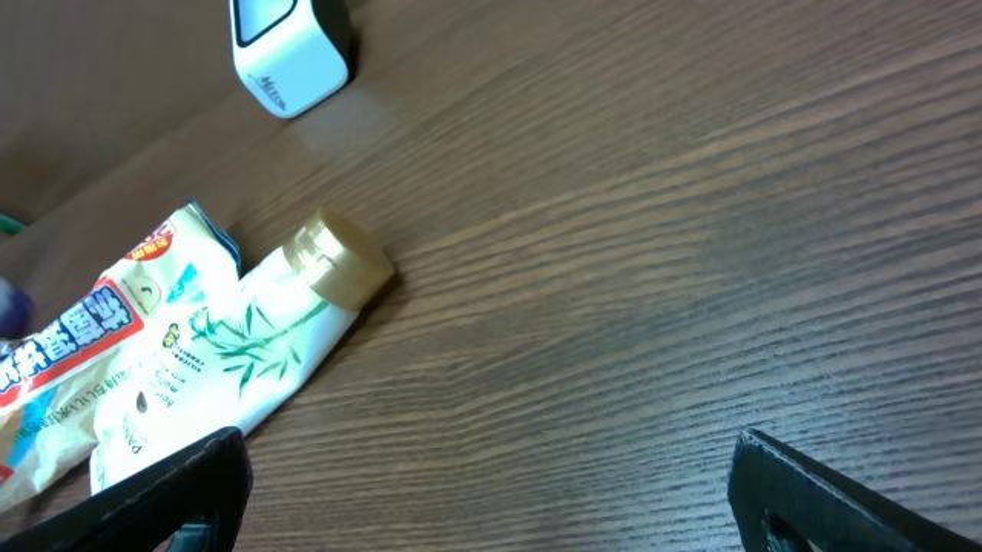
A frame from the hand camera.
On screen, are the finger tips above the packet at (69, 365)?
nope
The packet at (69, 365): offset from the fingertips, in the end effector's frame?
left: 251 mm, down: 101 mm and forward: 172 mm
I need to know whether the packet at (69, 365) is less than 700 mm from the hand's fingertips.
yep
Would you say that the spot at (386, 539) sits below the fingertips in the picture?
yep
